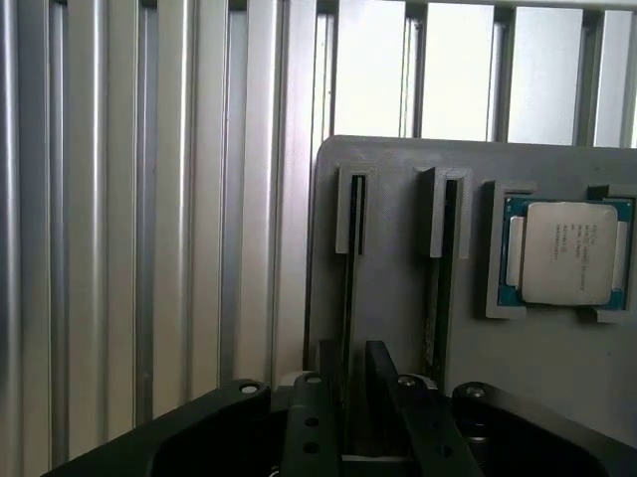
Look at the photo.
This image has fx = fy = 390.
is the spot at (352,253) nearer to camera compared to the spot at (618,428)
yes

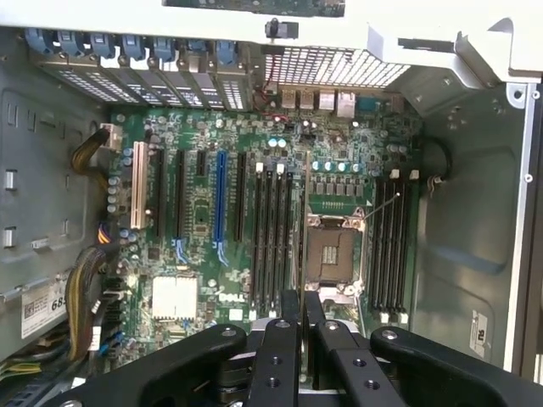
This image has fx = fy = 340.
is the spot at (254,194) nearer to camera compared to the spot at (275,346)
no

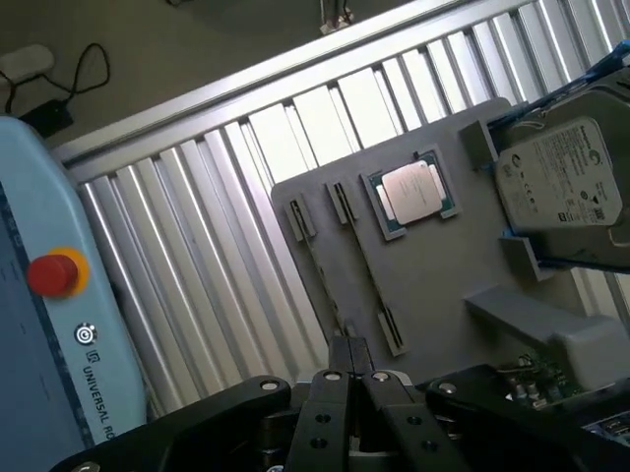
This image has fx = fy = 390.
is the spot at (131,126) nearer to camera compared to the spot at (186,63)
yes

